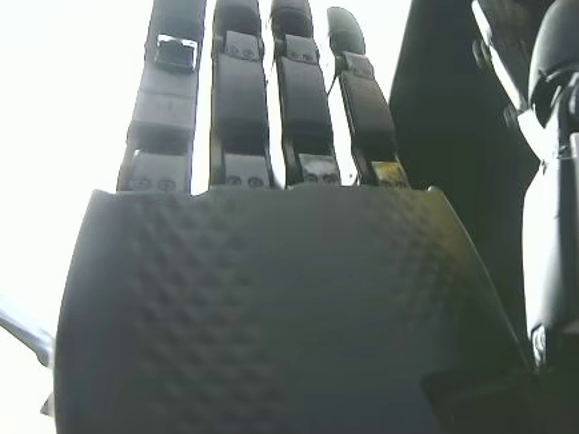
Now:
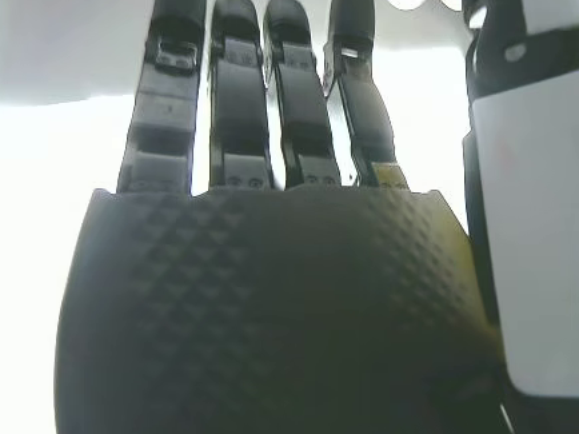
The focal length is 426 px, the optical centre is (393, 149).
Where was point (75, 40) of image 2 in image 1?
out of view
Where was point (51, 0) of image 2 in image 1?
out of view
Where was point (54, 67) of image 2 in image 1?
out of view
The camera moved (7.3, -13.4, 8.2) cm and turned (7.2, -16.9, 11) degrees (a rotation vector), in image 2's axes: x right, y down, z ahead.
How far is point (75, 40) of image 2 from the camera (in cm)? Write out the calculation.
In image 1: out of view, so can't triangulate
Depth ≈ 32.7 cm
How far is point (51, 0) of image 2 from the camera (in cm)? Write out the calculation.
In image 1: out of view, so can't triangulate
Depth ≈ 31.2 cm
